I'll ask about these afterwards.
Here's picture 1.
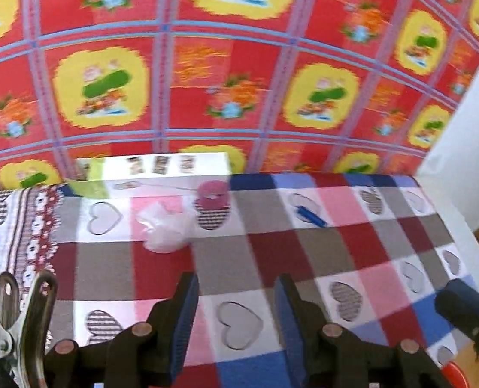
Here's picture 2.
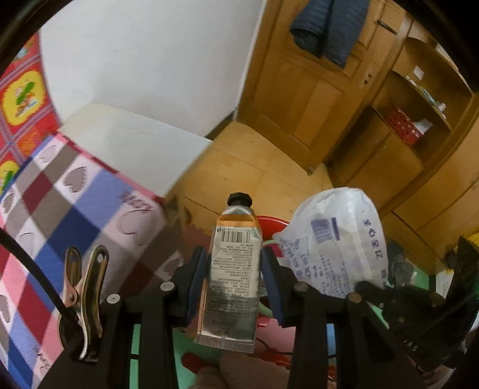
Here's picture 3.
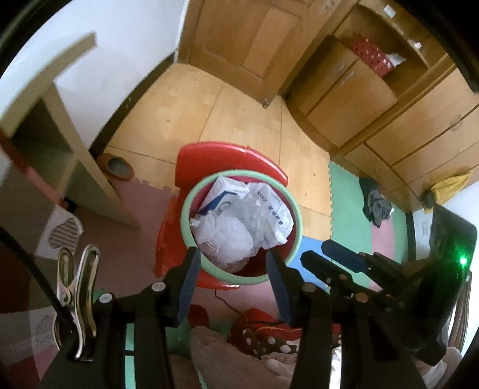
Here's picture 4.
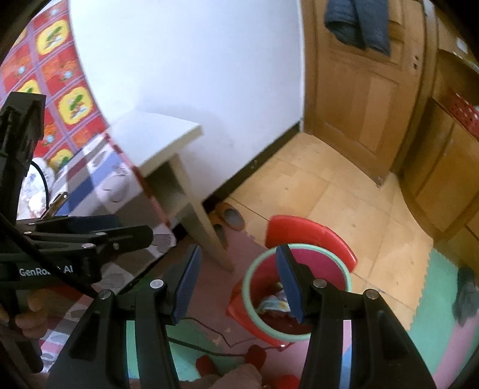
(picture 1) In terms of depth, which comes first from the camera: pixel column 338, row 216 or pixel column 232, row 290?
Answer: Pixel column 232, row 290
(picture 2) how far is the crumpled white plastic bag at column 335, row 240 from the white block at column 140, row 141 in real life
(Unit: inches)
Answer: 12.7 inches
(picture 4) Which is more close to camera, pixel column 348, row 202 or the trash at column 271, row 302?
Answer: The trash at column 271, row 302
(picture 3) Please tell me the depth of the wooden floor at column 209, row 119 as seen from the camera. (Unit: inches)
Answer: 40.2 inches
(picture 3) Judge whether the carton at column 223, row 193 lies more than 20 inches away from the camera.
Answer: No
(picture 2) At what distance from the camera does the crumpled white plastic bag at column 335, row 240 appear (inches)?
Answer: 6.4 inches
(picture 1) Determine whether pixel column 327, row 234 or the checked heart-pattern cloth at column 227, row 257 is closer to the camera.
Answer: The checked heart-pattern cloth at column 227, row 257
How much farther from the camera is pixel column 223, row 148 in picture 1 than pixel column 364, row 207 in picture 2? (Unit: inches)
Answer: 8.6 inches
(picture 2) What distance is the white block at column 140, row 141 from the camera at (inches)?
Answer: 11.0 inches
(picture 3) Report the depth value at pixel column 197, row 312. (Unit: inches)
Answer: 26.4 inches
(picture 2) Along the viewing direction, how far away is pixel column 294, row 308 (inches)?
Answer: 2.7 inches
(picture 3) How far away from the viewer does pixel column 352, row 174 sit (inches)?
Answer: 50.9 inches
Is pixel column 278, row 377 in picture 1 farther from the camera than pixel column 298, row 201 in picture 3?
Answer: No
